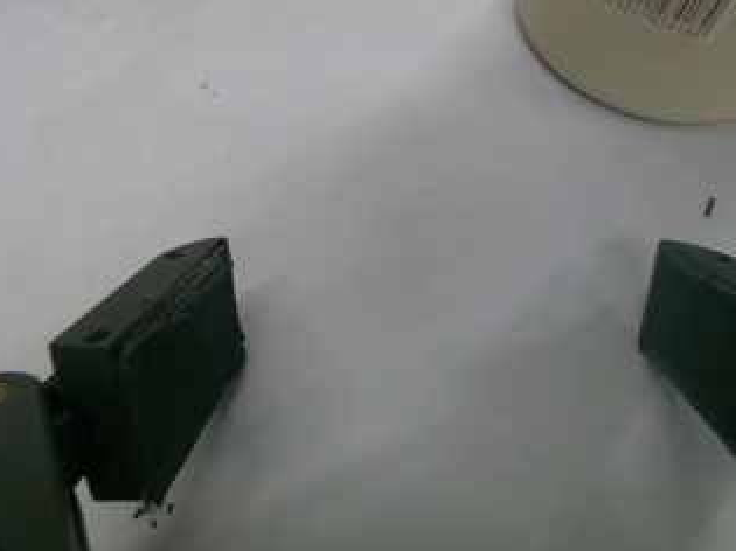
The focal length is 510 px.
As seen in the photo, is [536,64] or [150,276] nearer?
[150,276]

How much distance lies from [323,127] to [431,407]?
72 millimetres

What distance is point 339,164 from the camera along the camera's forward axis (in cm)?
12.1

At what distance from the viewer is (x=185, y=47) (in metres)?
0.14

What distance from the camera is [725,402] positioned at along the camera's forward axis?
6.6 centimetres

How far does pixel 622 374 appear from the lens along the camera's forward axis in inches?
3.82

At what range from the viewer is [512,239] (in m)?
0.11

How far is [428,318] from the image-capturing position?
0.10m

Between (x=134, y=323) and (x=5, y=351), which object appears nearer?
(x=134, y=323)

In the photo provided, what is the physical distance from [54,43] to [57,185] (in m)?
0.05

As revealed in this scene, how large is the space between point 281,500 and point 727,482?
0.268 feet

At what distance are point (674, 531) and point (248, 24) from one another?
15.4 centimetres

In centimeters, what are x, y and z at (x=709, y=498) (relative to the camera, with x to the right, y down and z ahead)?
(6.2, 4.1, 8.7)

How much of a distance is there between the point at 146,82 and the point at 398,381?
0.10 meters

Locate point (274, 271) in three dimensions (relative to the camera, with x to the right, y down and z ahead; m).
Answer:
(-0.020, -0.001, 0.111)

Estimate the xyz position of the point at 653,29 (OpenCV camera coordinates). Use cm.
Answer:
(6.1, -5.3, 10.3)

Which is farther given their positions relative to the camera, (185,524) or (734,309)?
(185,524)

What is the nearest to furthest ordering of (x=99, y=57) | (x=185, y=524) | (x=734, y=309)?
1. (x=734, y=309)
2. (x=185, y=524)
3. (x=99, y=57)

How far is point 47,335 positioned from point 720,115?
6.27 inches

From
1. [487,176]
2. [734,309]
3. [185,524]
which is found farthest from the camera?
[487,176]

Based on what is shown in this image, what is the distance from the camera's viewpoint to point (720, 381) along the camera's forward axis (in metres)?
0.07

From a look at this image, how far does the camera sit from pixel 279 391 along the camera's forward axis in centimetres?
10.0

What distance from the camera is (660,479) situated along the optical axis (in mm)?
89
